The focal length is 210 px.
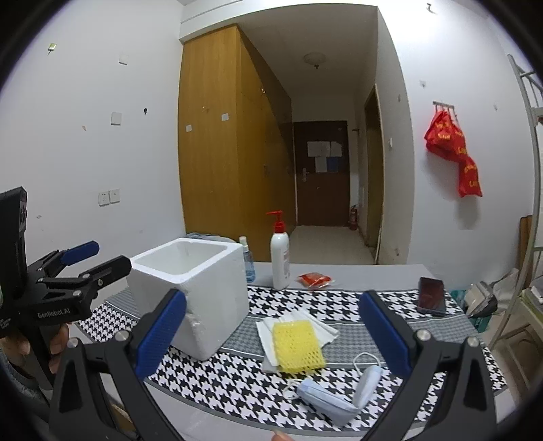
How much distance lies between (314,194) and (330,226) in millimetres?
701

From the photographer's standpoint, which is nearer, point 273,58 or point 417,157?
point 417,157

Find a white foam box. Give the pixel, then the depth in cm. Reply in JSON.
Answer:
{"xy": [197, 288], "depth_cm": 27.7}

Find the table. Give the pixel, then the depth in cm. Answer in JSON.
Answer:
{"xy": [339, 299], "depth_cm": 46.1}

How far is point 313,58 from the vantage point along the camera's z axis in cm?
188.7

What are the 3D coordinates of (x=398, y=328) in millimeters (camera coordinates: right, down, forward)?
(54, 42, 69)

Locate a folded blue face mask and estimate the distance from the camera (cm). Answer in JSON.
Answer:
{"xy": [334, 399], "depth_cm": 17.8}

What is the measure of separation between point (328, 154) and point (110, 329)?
398.7 cm

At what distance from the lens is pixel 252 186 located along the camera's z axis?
6.057 ft

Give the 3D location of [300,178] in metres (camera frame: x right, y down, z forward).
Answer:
(0.547, -1.012, 3.923)

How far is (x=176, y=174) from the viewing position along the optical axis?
1651mm

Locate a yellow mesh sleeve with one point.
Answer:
(297,344)

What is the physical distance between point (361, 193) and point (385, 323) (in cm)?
361.0

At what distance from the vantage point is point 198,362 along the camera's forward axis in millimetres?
291

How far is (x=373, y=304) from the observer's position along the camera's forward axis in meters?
0.091

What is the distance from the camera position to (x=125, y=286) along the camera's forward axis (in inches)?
44.69

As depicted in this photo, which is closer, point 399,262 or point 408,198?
point 408,198

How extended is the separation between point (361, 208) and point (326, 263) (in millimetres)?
1453

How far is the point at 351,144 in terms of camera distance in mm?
3466

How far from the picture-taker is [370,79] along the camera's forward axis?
1773 millimetres

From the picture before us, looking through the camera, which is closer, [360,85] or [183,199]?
[183,199]
